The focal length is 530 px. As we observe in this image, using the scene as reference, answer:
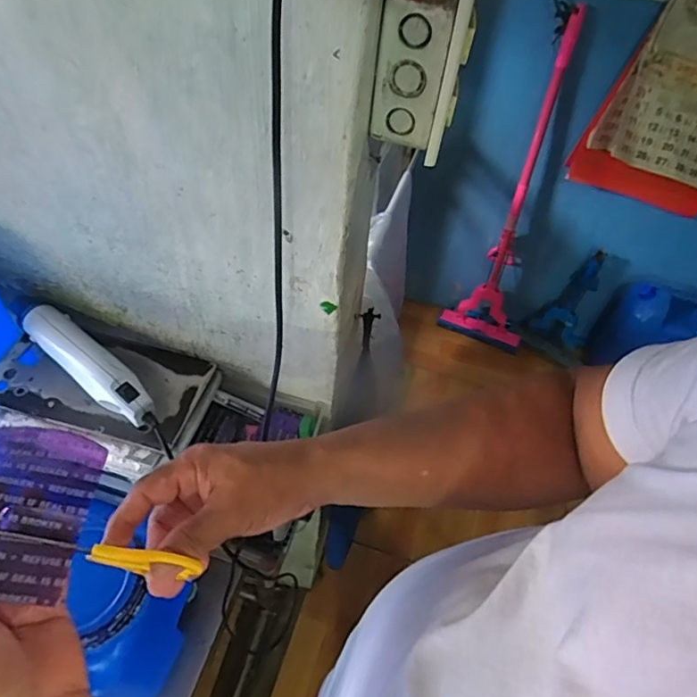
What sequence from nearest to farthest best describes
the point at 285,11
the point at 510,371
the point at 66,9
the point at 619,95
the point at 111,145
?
1. the point at 285,11
2. the point at 66,9
3. the point at 111,145
4. the point at 619,95
5. the point at 510,371

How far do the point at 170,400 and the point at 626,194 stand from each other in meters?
1.456

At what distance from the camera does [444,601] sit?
1.122 ft

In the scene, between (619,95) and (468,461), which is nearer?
(468,461)

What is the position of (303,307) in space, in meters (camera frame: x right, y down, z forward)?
(-0.044, -0.040, 0.516)

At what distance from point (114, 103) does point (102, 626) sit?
0.432 metres

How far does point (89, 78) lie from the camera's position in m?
0.385

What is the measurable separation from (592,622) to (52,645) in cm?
27.4

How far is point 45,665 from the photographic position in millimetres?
275

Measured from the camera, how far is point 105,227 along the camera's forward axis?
1.649ft

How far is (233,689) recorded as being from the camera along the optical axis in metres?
1.244

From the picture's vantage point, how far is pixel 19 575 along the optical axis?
0.295 meters

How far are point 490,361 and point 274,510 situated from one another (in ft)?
5.423

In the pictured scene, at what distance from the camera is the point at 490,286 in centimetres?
181.9

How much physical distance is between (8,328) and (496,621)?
25.38 inches

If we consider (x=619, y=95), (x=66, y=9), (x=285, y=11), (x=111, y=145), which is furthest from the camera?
(x=619, y=95)

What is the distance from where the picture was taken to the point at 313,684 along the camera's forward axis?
124.6 cm

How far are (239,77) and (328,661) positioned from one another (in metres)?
1.300

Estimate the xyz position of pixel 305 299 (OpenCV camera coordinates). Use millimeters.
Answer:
(-41, -47, 506)

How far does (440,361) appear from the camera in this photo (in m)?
1.863

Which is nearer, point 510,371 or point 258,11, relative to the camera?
point 258,11

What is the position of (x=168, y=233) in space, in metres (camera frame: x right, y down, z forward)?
(-0.167, -0.107, 0.486)

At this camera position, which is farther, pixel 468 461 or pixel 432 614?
pixel 468 461
